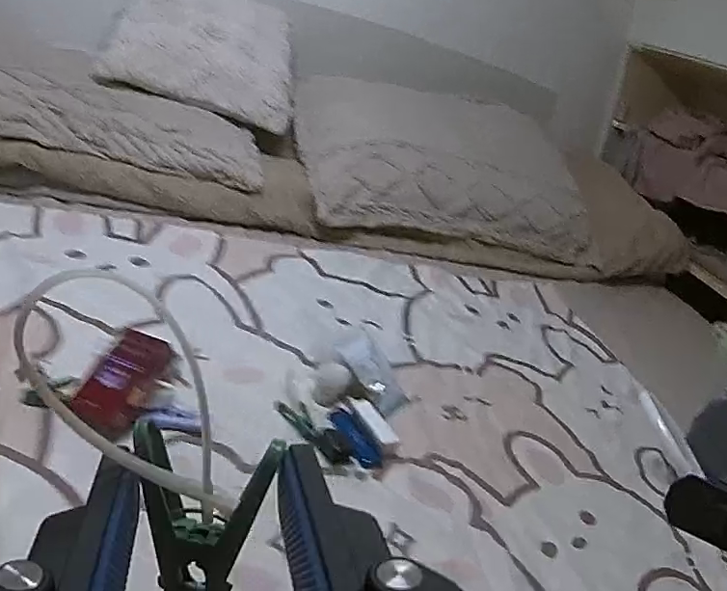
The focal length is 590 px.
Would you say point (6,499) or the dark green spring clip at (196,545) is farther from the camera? Point (6,499).
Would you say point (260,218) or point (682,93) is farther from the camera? Point (682,93).
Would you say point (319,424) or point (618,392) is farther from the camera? Point (618,392).
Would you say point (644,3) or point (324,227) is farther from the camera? Point (644,3).
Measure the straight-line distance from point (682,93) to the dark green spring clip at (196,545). 81.1 inches.
